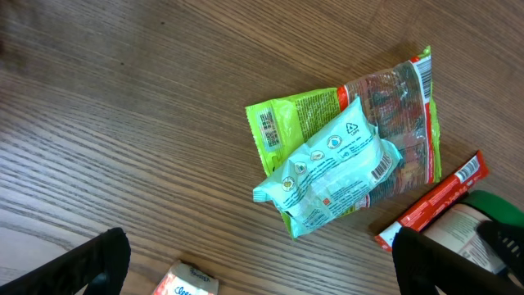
How far should you strafe to line up with the pale green packet at <339, 165> in mm?
right by 65

How far should you strafe to line up with the red-and-white packet at <434, 203> in mm?
right by 189

How far should you strafe to line up with the barcode at <472, 166> in mm?
right by 234

Moving forward 100 millimetres along where it's aimed, does the hand stay short of the barcode at <472, 166>? Return a boolean.
True

How much farther forward along the approach axis is the red-and-white packet at <434, 203> than the fingertips in mm?
164

Looking down the gripper's axis, how far ahead of the tips is the pale green packet at <339, 165> in mm?
126

